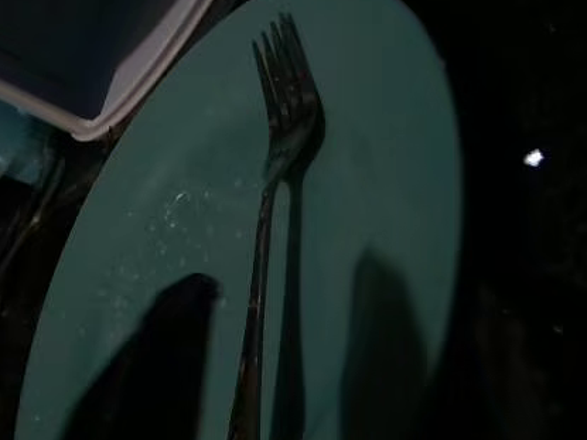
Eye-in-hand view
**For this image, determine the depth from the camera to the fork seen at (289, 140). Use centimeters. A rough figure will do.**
17 centimetres

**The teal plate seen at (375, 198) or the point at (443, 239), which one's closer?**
the point at (443, 239)

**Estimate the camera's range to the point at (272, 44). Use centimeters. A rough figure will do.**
19 centimetres

